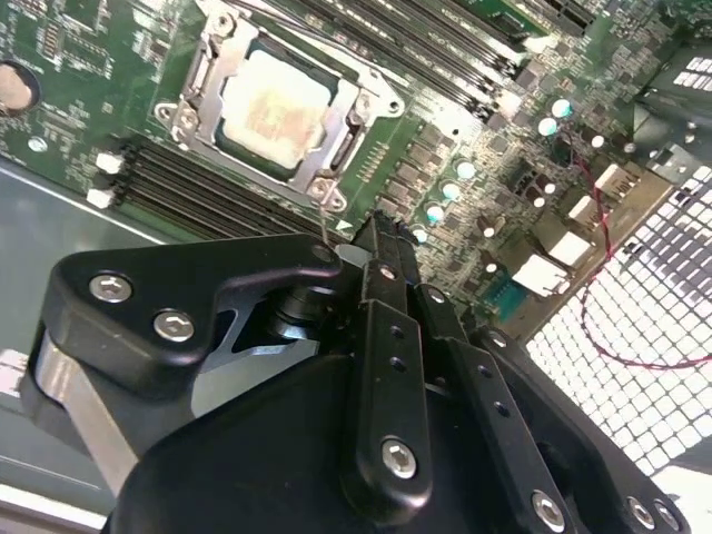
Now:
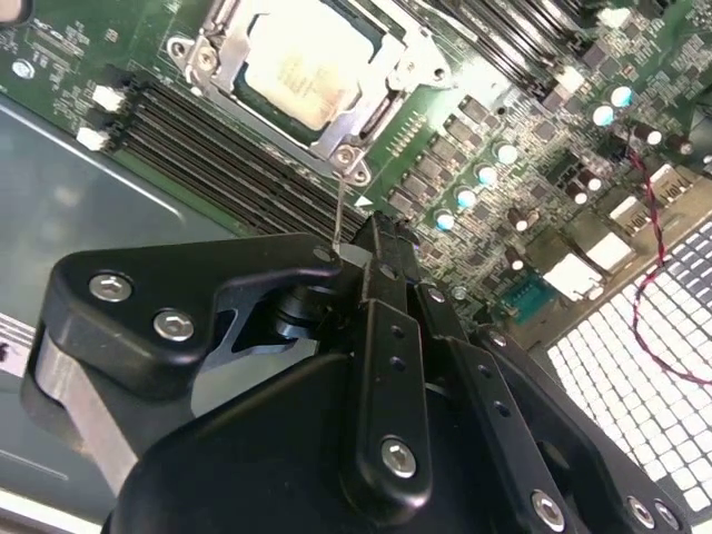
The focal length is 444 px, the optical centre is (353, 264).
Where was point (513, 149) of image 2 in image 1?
[470, 166]
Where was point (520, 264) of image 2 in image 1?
[493, 266]
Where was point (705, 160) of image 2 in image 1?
[651, 155]
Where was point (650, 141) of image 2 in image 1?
[594, 145]
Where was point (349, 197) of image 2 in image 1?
[330, 222]
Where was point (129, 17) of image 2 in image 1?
[120, 91]
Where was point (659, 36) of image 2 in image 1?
[588, 50]
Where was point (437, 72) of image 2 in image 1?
[392, 105]
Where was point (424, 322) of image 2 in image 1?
on the gripper
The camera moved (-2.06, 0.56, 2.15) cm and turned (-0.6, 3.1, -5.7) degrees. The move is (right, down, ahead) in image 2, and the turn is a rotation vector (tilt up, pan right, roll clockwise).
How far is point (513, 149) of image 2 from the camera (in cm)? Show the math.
Same point in image 1: (470, 166)
Lens distortion: small
Without the rotation = (470, 166) rotated by (0.6, -3.1, 5.7) degrees = (454, 173)
Shift in x = 454 - 513 = -59 px
Pixels from centre = 454 - 353 = 101 px
Depth = (focal length · move right - pixels from centre · move ahead) / shift = (444 · (-2.06) - 101 · 2.15) / (-59) = (-914.64 - 217.15) / (-59) = -1131.79 / (-59) = 19.2 cm
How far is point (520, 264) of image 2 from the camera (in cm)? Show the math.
Same point in image 1: (493, 266)
Lens distortion: small
Without the rotation = (493, 266) rotated by (0.6, -3.1, 5.7) degrees = (466, 274)
Shift in x = 466 - 520 = -54 px
Pixels from centre = 466 - 353 = 113 px
Depth = (focal length · move right - pixels from centre · move ahead) / shift = (444 · (-2.06) - 113 · 2.15) / (-54) = (-914.64 - 242.95) / (-54) = -1157.59 / (-54) = 21.4 cm
